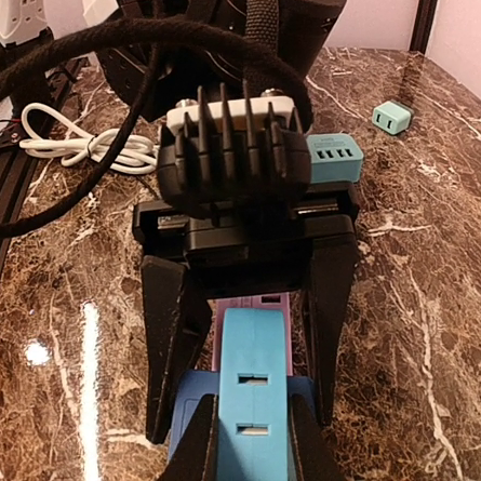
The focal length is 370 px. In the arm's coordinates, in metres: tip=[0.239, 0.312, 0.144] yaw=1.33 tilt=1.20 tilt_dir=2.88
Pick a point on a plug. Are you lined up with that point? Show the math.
Plug: pixel (392, 116)
Where the gripper would land if lowered vertically: (252, 410)
Gap right in the image ≈ 0.185 m
Gap up in the image ≈ 0.371 m
Image right, in the arm's axes = (cos(yaw), sin(yaw)) = (cos(1.33), sin(1.33)) = (0.238, 0.971)
Image up, in the arm's axes = (-sin(yaw), cos(yaw)) = (-0.971, 0.238)
Move = gap right × image right + gap up × image up = 0.185 × (0.238, 0.971) + 0.371 × (-0.971, 0.238) = (-0.316, 0.268) m
Goal = tip + move = (0.239, 0.312) + (-0.316, 0.268) = (-0.077, 0.580) m
Length of the move = √((-0.316)² + 0.268²) = 0.414 m
Lined up (within 0.02 m)? 0.414 ≥ 0.02, so no
